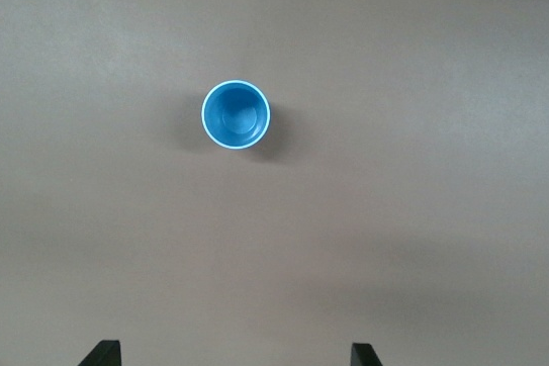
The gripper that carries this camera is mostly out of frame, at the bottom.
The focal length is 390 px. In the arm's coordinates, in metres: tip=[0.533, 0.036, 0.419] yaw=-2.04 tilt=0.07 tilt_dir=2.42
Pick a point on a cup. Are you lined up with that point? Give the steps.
Cup: at (235, 106)
Going straight down, the gripper lands at: (259, 198)
Gap right in the image ≈ -0.033 m
Gap up in the image ≈ 0.130 m
Image right, in the arm's axes = (cos(yaw), sin(yaw)) = (cos(-2.04), sin(-2.04)) = (-0.452, -0.892)
Image up, in the arm's axes = (-sin(yaw), cos(yaw)) = (0.892, -0.452)
Move = gap right * image right + gap up * image up = -0.033 * (-0.452, -0.892) + 0.130 * (0.892, -0.452) = (0.131, -0.029) m
New position = tip + move = (0.533, 0.036) + (0.131, -0.029) = (0.664, 0.007) m
Length of the move = sqrt(0.131^2 + (-0.029)^2) = 0.134 m
Lined up (within 0.02 m)? 0.134 >= 0.02, so no
